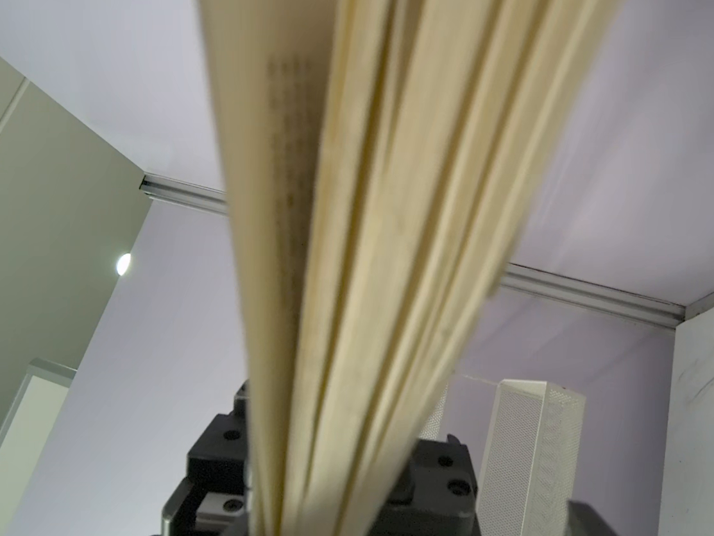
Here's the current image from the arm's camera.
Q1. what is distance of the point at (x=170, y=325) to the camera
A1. 79.4 centimetres

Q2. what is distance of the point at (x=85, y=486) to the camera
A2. 74.6 centimetres

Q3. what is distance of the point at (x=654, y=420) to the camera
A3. 58.3 centimetres

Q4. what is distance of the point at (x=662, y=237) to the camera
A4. 46.2 centimetres

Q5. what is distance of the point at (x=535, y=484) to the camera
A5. 45.2 centimetres

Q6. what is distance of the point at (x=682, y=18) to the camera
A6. 24.7 centimetres

